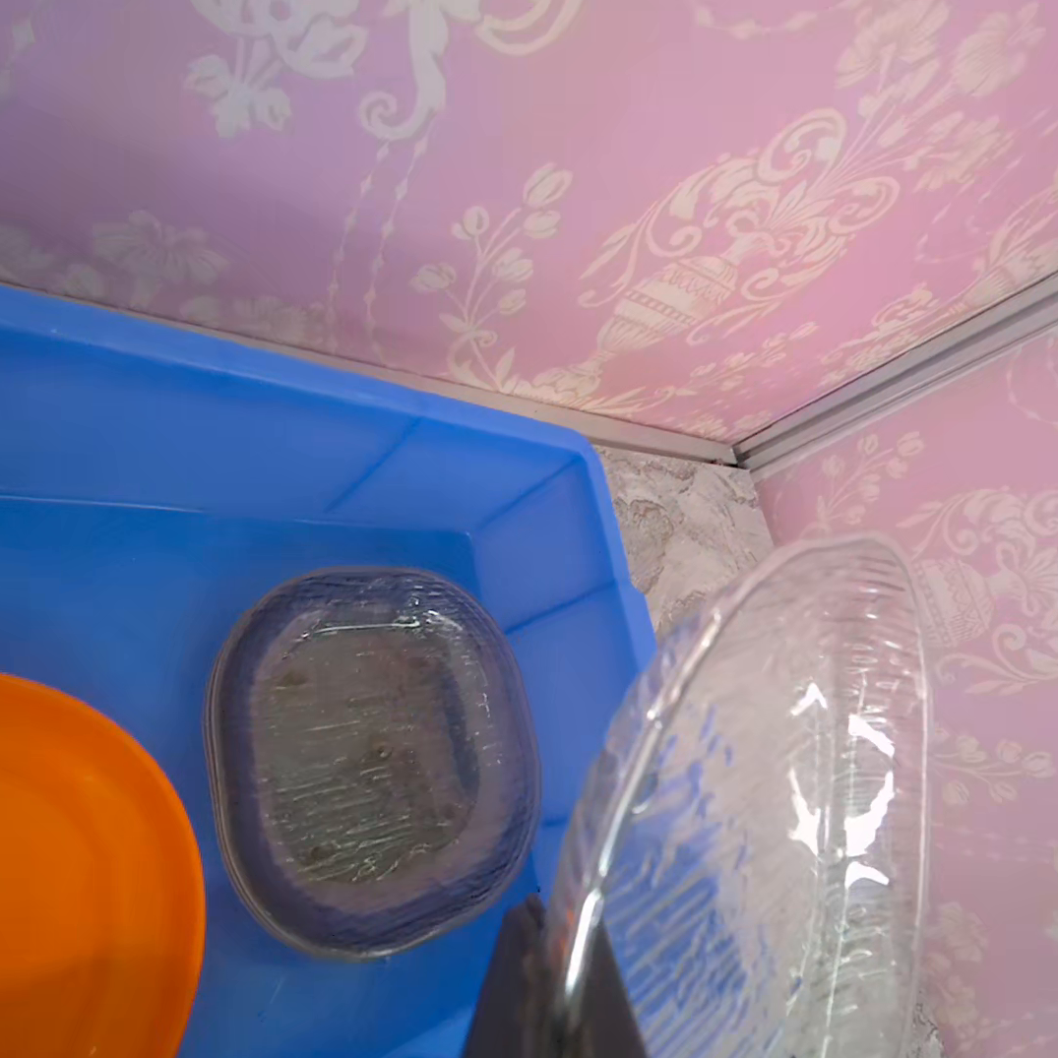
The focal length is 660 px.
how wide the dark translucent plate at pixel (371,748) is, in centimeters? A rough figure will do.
14 centimeters.
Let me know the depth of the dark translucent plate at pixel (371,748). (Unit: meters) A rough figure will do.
0.29 meters.
